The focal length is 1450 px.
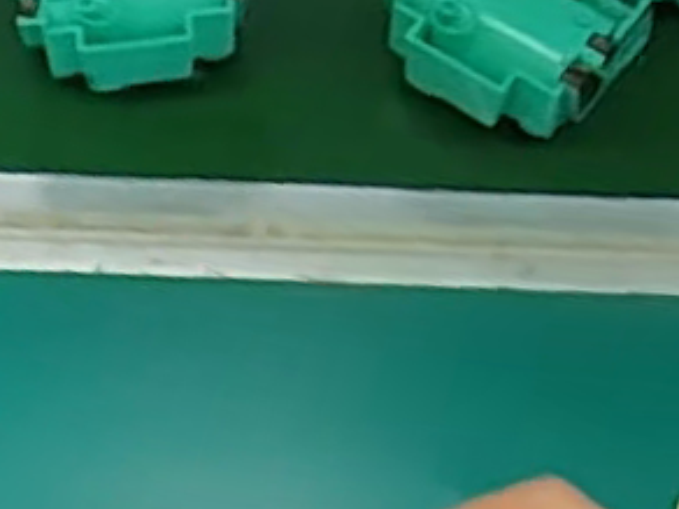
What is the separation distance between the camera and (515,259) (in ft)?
1.491

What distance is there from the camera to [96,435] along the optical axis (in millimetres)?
421

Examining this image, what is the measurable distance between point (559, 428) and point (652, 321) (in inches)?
1.80

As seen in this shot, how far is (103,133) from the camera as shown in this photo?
1.602ft

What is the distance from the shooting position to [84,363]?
1.418 ft

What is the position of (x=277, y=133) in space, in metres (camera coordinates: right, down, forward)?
(-0.021, -0.041, 0.485)

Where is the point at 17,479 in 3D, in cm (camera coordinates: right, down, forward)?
(-9.2, 6.4, 41.2)

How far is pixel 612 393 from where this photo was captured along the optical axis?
43.8 centimetres

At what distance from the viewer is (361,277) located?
448 millimetres

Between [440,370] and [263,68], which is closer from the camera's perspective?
[440,370]

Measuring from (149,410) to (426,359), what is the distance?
0.084 meters

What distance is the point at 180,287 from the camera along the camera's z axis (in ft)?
1.461

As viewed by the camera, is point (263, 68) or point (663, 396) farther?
point (263, 68)

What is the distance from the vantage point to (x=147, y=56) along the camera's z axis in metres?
0.456

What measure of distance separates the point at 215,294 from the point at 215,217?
1.14 inches

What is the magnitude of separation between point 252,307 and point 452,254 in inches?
2.56

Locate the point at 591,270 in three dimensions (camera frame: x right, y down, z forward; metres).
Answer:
(0.078, 0.005, 0.454)

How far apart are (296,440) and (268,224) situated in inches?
2.91

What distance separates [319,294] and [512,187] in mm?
74

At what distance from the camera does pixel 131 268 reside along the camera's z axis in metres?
0.448
